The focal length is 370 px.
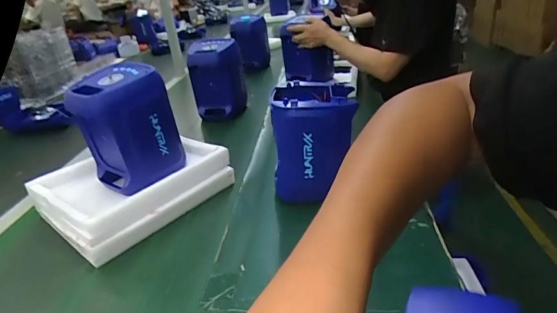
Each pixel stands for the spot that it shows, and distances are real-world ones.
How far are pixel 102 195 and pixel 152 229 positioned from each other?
16.1 cm

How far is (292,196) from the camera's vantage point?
2.602 feet

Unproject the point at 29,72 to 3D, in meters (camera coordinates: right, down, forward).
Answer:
(-1.220, -0.413, 1.834)

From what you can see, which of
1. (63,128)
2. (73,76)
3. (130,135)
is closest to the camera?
(130,135)

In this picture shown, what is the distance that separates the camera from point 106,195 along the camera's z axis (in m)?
0.848

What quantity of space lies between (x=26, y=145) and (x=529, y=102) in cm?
149.3

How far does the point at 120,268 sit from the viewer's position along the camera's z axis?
0.740 metres

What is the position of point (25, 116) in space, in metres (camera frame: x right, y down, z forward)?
(-1.032, -0.164, 1.532)

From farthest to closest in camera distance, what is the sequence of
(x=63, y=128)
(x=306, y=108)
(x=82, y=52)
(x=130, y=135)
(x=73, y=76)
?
(x=82, y=52), (x=73, y=76), (x=63, y=128), (x=130, y=135), (x=306, y=108)

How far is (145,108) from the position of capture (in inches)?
31.14

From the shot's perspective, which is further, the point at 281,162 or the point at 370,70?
the point at 370,70

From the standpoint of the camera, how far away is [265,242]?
699 mm

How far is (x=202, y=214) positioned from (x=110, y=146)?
0.252 meters

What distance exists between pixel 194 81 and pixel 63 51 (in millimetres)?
1135

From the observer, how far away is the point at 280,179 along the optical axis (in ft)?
2.544

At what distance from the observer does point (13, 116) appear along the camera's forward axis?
5.092 feet

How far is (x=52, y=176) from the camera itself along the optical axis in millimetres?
869

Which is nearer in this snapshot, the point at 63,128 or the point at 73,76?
the point at 63,128

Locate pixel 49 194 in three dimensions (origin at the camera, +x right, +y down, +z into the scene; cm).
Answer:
(-49.2, 8.2, 80.3)

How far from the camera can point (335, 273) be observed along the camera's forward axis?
18.5cm

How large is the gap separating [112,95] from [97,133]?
11.9cm

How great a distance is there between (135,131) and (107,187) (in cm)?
17.1

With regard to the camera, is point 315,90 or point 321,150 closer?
point 321,150
